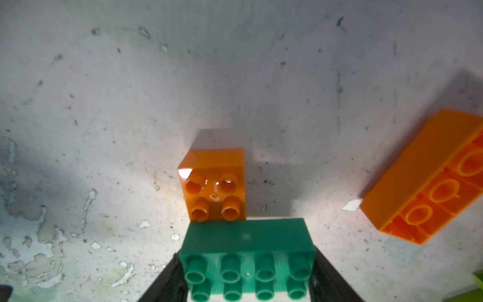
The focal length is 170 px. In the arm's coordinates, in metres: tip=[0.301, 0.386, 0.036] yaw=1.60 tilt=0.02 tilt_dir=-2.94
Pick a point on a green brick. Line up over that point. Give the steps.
Green brick: pixel (248, 242)
Spot straight below the gripper: (245, 253)
Offset right in the picture ≈ 0.002 m
Offset up in the picture ≈ 0.020 m
Picture right, in the arm's axes = (cos(yaw), sin(yaw)) = (cos(1.60), sin(1.60)) = (-0.029, 1.000)
Picture up, in the arm's axes = (-sin(yaw), cos(yaw)) = (-1.000, -0.029)
Move = offset right × picture right + offset up × picture up = 0.002 × (-0.029, 1.000) + 0.020 × (-1.000, -0.029) = (-0.020, 0.001) m
Target = tip + move = (0.301, 0.386) + (-0.020, 0.001) = (0.281, 0.387) m
Length of the move = √((-0.020)² + 0.001²) = 0.02002 m
Lined up before the move (within 0.02 m)? 0.02002 ≥ 0.02, so no
